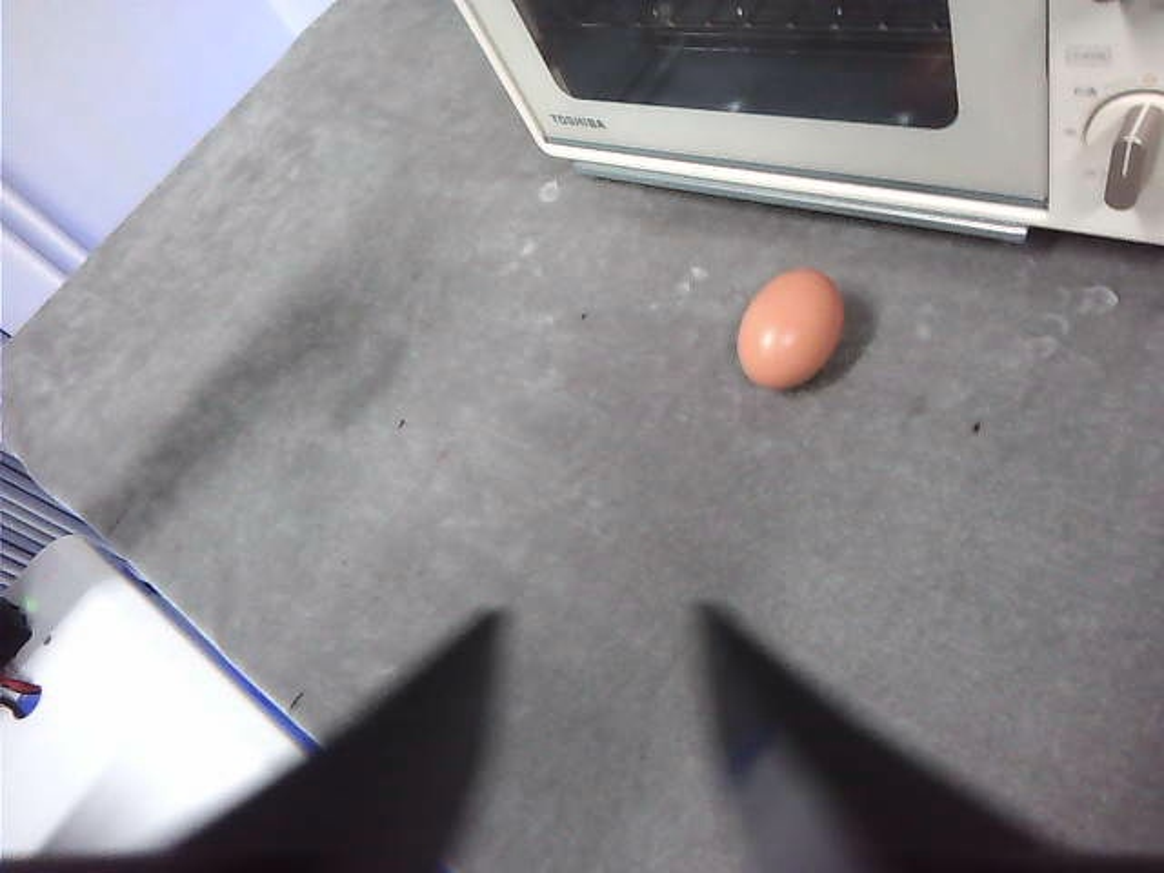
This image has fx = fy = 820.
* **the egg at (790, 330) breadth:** 0.04 metres
